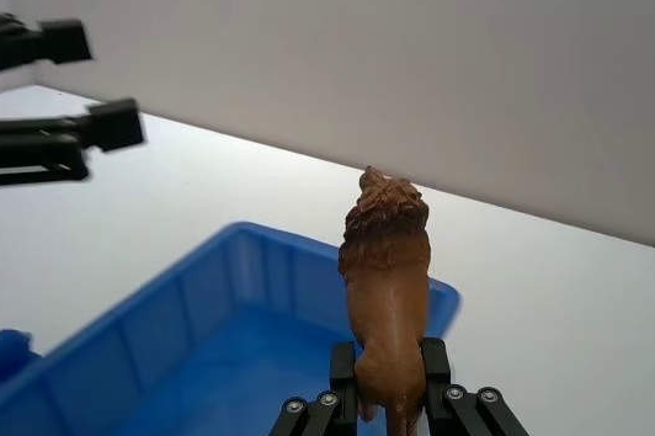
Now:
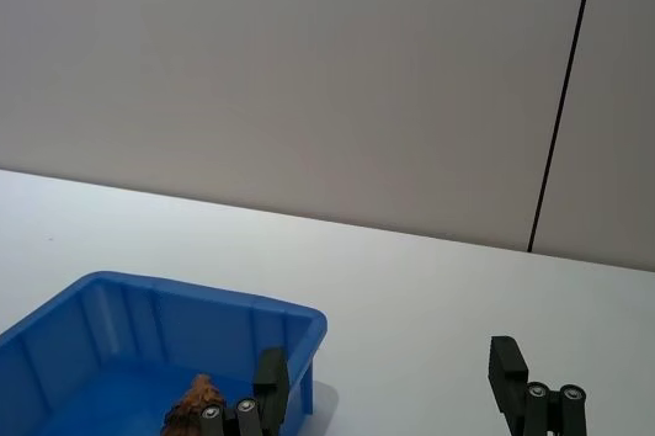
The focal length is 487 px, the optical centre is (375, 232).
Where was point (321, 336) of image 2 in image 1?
[456, 312]
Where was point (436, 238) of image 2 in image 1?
[558, 222]
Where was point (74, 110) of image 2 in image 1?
[213, 62]
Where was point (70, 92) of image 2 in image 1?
[211, 45]
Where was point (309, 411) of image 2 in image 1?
hidden
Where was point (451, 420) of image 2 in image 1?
[572, 415]
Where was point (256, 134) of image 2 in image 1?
[384, 98]
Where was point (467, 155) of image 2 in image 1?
[607, 138]
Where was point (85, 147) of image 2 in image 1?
[219, 98]
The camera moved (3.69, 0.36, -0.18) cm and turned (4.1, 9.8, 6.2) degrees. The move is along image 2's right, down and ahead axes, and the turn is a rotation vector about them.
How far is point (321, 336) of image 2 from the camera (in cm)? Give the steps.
Match in image 1: (456, 312)
Lens distortion: small
Without the rotation = (456, 312) rotated by (-4.1, -9.8, -6.2) degrees = (383, 342)
Shift in x = 383 − 321 = 62 px
Pixels from centre = 383 − 375 = 8 px
Depth = (focal length × move right − pixels from centre × move ahead) ÷ shift = (487 × 3.69 − 8 × (-0.18)) ÷ 62 = (1797.03 − (-1.44)) ÷ 62 = 1798.47 ÷ 62 = 29.0 cm
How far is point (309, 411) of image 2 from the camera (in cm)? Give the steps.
Match in image 1: hidden, so can't triangulate
Estimated depth ≈ 32.7 cm
